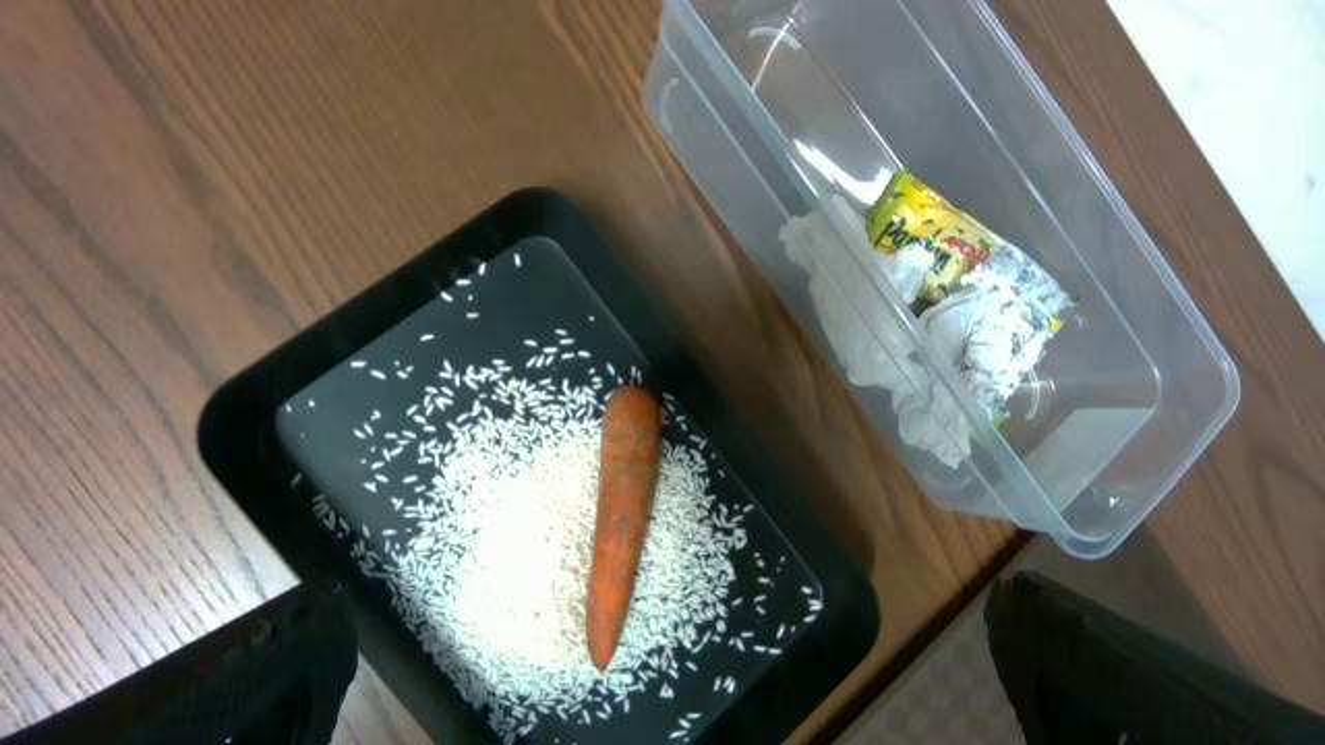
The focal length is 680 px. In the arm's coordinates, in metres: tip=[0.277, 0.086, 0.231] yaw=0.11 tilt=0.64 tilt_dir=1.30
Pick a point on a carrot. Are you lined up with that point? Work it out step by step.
Carrot: pixel (632, 421)
Where the gripper would land, going straight down: (532, 505)
Error right in the picture: about 0.043 m
Error up in the picture: about 0.040 m
Picture right, in the arm's axes = (cos(yaw), sin(yaw)) = (cos(0.11), sin(0.11)) = (0.994, 0.110)
Picture up, in the arm's axes = (-sin(yaw), cos(yaw)) = (-0.110, 0.994)
Move = error right * picture right + error up * picture up = 0.043 * (0.994, 0.110) + 0.040 * (-0.110, 0.994) = (0.038, 0.044) m
Target = tip + move = (0.277, 0.086) + (0.038, 0.044) = (0.315, 0.130) m
Length of the move = sqrt(0.038^2 + 0.044^2) = 0.058 m
Lined up (within 0.02 m)? 0.058 >= 0.02, so no
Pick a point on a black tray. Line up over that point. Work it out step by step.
Black tray: pixel (263, 433)
Where the gripper would land, going straight down: (532, 505)
Error right in the picture: about -0.120 m
Error up in the picture: about 0.031 m
Picture right, in the arm's axes = (cos(yaw), sin(yaw)) = (cos(0.11), sin(0.11)) = (0.994, 0.110)
Picture up, in the arm's axes = (-sin(yaw), cos(yaw)) = (-0.110, 0.994)
Move = error right * picture right + error up * picture up = -0.120 * (0.994, 0.110) + 0.031 * (-0.110, 0.994) = (-0.123, 0.018) m
Target = tip + move = (0.277, 0.086) + (-0.123, 0.018) = (0.154, 0.104) m
Length of the move = sqrt((-0.123)^2 + 0.018^2) = 0.124 m
Lined up before the move (within 0.02 m)? 0.124 >= 0.02, so no
